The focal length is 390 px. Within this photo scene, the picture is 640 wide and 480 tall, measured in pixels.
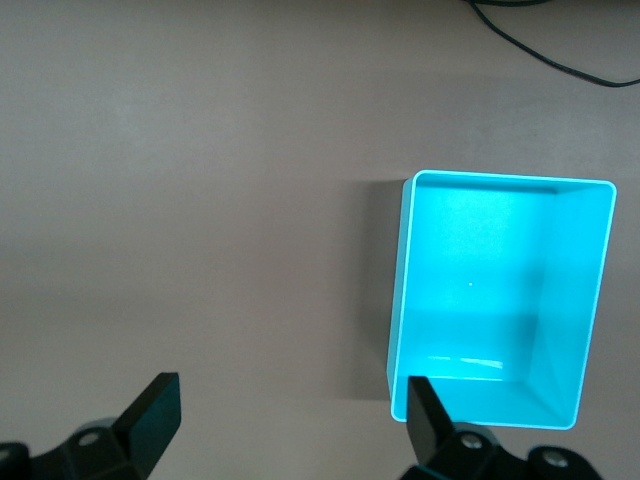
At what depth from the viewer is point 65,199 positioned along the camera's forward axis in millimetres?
549

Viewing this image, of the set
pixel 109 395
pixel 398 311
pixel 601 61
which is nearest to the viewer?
pixel 398 311

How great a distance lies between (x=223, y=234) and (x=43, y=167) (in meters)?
0.27

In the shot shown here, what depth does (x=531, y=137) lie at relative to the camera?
536mm

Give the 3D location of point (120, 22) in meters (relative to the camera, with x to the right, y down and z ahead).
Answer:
(-0.270, -0.293, 0.513)

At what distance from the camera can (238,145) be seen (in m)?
0.54

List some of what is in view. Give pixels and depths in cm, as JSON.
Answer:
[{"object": "bin", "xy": [499, 300], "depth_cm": 57.2}]

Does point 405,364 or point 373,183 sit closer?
point 373,183

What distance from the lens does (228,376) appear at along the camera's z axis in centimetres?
59.1

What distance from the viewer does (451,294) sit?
0.57m

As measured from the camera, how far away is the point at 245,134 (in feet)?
1.76

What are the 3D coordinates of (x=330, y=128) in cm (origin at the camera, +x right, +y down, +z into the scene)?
(1.1, -15.6, 53.4)

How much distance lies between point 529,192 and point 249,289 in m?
0.43

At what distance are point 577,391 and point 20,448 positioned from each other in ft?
1.82

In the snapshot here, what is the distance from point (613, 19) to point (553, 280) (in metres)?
0.36

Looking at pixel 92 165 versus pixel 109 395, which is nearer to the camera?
pixel 92 165

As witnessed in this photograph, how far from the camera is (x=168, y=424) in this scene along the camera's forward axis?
13.9 cm

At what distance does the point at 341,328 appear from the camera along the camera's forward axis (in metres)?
0.58
